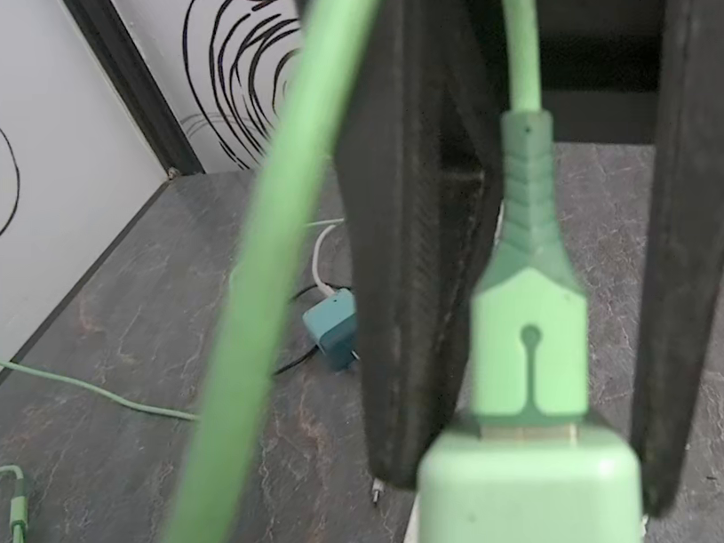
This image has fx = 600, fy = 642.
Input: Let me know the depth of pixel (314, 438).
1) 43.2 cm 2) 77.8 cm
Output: 1
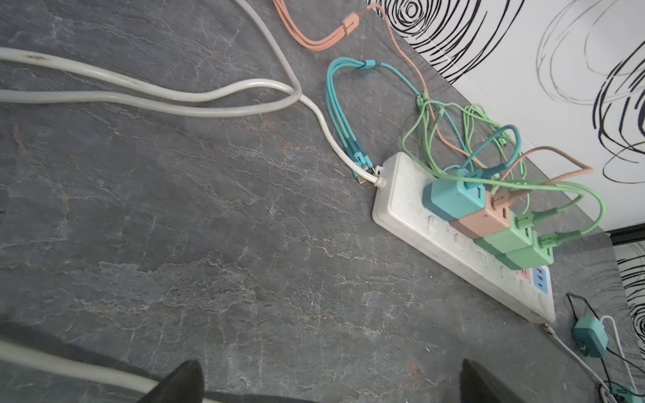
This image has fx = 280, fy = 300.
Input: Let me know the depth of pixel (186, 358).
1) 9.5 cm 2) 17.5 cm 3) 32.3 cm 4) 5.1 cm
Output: 2
